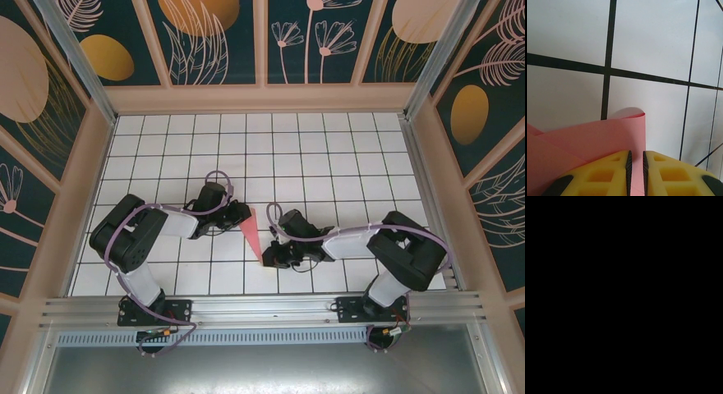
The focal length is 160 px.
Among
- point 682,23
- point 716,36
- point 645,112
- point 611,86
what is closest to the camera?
point 611,86

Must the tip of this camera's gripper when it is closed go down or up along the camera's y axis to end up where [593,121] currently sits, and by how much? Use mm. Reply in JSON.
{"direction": "up", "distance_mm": 23}

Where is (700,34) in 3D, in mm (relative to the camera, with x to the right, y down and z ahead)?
(77, -65, 159)

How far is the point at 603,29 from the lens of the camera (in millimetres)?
78

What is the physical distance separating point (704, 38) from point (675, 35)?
0.064 meters

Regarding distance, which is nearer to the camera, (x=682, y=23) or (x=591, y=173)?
(x=591, y=173)

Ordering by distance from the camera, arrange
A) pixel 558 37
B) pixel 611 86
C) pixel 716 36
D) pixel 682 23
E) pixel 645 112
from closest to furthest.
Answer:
pixel 558 37 → pixel 611 86 → pixel 645 112 → pixel 682 23 → pixel 716 36

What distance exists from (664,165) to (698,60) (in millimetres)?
131

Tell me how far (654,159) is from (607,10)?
0.076m

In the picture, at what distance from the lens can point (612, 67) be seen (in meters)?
0.084

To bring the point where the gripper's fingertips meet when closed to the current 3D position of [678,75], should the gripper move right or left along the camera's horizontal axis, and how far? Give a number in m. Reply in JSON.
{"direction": "right", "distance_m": 0.039}

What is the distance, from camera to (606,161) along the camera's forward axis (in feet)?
0.253

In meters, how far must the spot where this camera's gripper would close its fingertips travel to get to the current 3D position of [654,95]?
0.044

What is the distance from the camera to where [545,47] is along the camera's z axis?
61mm

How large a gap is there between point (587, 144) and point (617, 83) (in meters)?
0.035

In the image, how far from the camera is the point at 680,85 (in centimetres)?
14.0

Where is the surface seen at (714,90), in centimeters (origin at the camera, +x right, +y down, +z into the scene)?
(12.3, -1.0, 21.4)

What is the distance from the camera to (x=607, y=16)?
79 millimetres

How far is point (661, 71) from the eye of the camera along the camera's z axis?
117 millimetres

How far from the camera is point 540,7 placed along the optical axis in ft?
0.192

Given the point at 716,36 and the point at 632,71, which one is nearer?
the point at 632,71

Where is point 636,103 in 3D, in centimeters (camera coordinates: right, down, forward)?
(0.8, 0.4, 10.2)

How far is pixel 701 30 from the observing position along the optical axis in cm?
15.8

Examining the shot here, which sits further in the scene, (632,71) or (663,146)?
(663,146)

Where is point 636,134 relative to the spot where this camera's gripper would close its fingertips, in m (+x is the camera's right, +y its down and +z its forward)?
(0.000, -0.012, 0.009)

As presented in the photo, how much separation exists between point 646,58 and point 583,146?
0.063 meters

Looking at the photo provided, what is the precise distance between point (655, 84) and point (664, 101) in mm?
19
